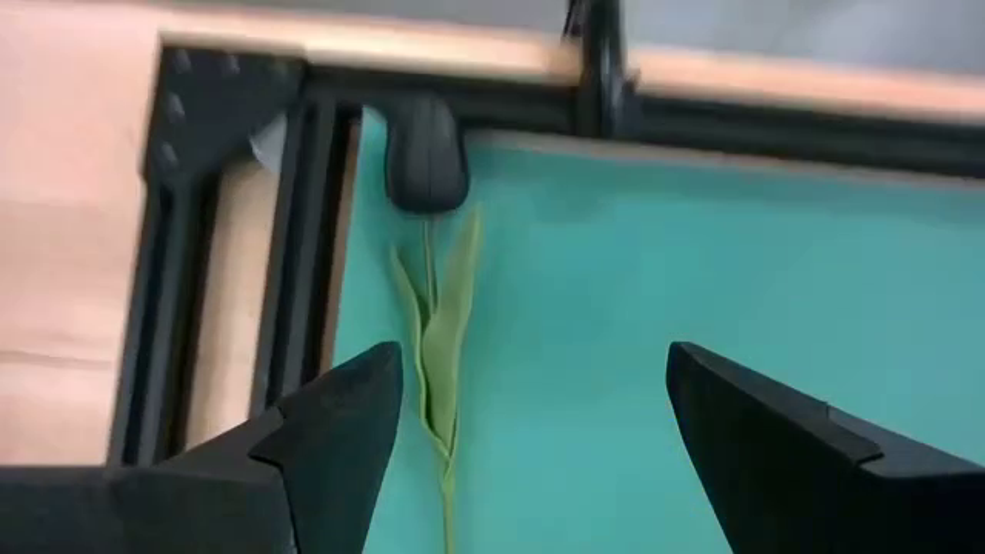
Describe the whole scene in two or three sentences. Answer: A dark, nearly black tulip with a green stem and leaves lies on a flat teal surface. Black metal rails run along the top and left side, with pale wood beyond them. Two dark gripper fingers reach in from the bottom corners.
Approach-axis distance from fingertips to the loose dark tulip at pixel x=427, y=162, please. Answer: 0.101 meters.
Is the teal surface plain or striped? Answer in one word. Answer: Plain
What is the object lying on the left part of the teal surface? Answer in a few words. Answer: A dark tulip with green leaves
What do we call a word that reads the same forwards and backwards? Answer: A word that reads the same in both directions is called a palindrome.
